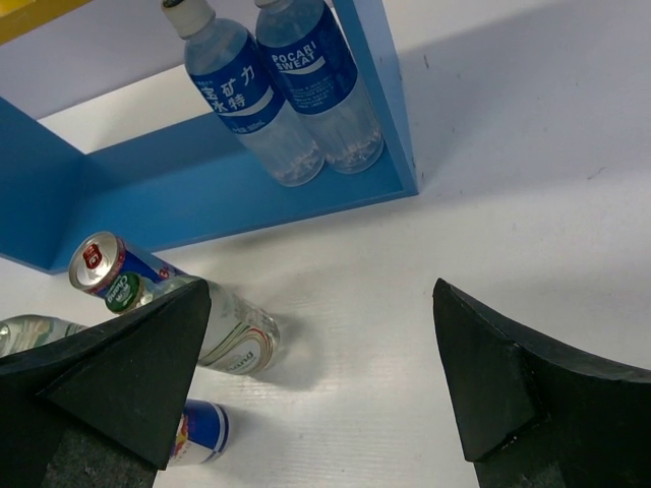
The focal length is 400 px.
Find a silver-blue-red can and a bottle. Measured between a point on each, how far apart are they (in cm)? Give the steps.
Silver-blue-red can: pixel (105, 254), depth: about 32.3 cm
Bottle: pixel (225, 66), depth: about 30.3 cm
Difference in the image plane: about 17.7 cm
Depth difference = 32.3 - 30.3 = 2.0 cm
Straight-line distance = sqrt(difference in the image plane^2 + depth difference^2) = sqrt(17.7^2 + 2.0^2) = 17.8 cm
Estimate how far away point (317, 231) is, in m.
0.419
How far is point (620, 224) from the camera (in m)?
0.318
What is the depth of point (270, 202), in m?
0.446
